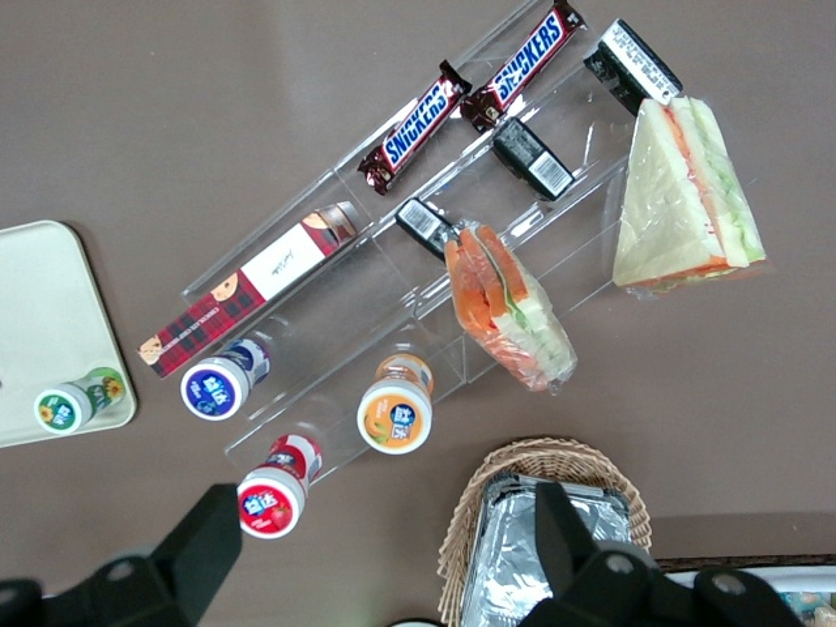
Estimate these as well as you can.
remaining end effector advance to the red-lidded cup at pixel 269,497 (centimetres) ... 22
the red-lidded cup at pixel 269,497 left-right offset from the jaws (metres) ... left: 0.11
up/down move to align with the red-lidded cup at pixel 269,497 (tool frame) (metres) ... down: 0.12
